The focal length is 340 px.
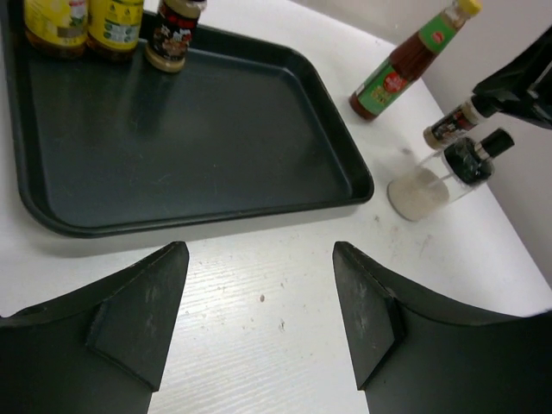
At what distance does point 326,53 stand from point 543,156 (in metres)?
0.451

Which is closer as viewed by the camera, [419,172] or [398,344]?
[398,344]

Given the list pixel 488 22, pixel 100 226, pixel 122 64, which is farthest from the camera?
pixel 488 22

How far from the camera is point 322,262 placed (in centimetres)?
33.1

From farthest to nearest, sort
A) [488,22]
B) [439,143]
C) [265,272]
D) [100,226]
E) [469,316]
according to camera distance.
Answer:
[488,22], [439,143], [265,272], [100,226], [469,316]

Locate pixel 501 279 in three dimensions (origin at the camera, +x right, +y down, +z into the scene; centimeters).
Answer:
(35.0, 10.3, 50.2)

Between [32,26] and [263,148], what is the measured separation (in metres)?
0.221

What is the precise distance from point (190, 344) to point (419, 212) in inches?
12.97

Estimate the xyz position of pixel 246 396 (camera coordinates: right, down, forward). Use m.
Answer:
(-0.017, 0.130, 0.235)

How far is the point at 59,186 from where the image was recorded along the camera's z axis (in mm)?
237

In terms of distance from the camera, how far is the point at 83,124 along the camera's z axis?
26.9cm

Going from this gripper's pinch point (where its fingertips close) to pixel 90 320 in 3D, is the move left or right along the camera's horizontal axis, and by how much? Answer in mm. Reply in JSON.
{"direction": "left", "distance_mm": 33}

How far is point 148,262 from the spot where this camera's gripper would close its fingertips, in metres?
0.051

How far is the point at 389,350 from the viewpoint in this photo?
0.080m

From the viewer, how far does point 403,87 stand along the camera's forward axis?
465 mm

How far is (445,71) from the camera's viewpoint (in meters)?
0.761

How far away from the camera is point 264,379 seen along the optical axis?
246 mm

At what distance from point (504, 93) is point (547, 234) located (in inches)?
15.25

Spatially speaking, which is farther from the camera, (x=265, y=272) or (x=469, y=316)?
(x=265, y=272)

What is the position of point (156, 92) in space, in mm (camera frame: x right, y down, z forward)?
(-110, -116, 325)

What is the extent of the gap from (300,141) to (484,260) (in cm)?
34.2

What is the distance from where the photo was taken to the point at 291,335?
275mm

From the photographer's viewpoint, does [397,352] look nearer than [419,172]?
Yes

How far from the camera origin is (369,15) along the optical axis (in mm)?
687

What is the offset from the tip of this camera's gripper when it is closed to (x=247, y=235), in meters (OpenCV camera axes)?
(-0.015, 0.005, 0.151)

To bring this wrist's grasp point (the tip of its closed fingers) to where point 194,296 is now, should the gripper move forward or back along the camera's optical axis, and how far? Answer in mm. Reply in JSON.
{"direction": "forward", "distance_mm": 100}

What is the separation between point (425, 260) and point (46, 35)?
0.455 metres
